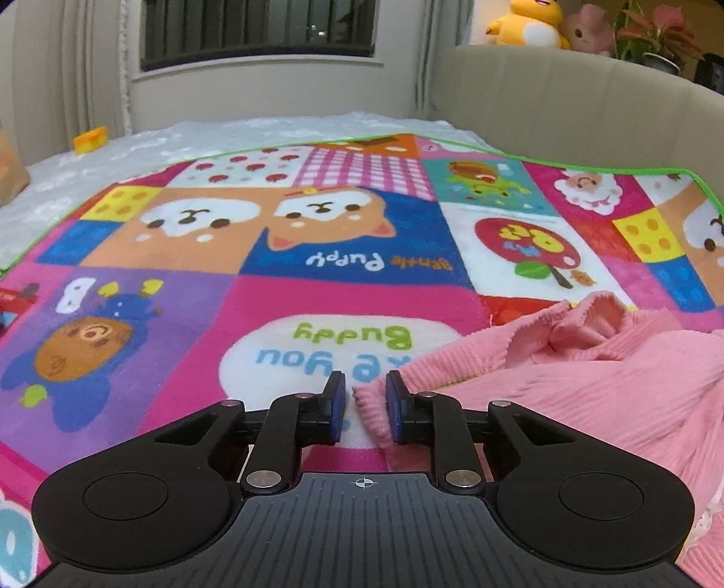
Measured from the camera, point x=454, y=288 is 25 centimetres away.
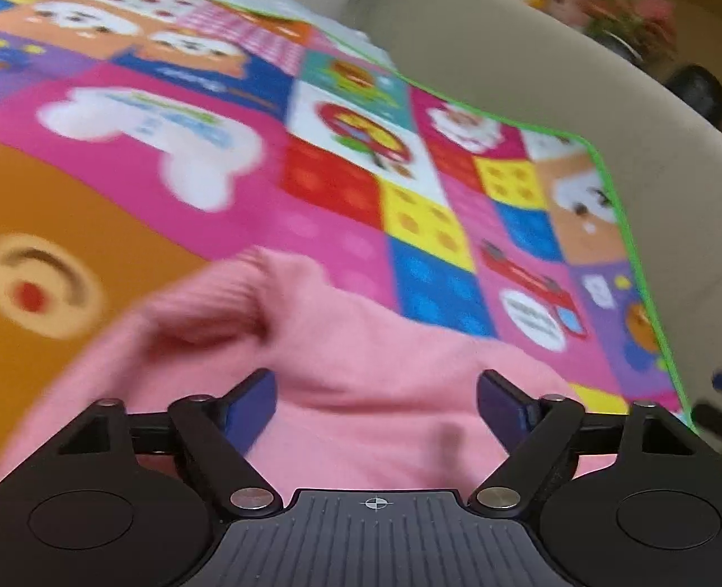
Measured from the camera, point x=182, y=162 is 23 centimetres away.
